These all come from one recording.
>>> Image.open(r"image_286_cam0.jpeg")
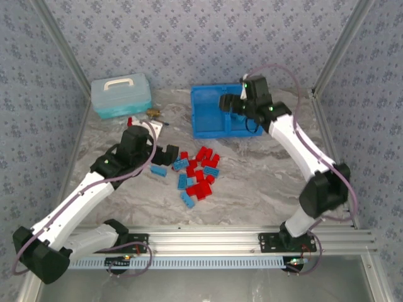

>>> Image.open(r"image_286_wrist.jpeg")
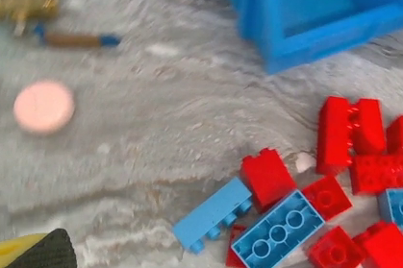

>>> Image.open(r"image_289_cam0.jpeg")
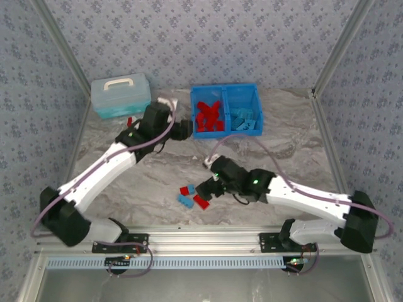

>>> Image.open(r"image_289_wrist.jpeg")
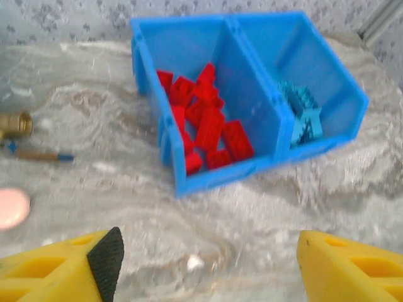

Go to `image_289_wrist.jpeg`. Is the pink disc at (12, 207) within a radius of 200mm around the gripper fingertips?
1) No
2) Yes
1) No
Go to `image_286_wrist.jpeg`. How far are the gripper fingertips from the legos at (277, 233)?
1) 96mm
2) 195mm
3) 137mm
2) 195mm
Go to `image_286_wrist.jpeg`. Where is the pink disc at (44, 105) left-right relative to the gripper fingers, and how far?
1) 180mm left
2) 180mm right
1) 180mm left
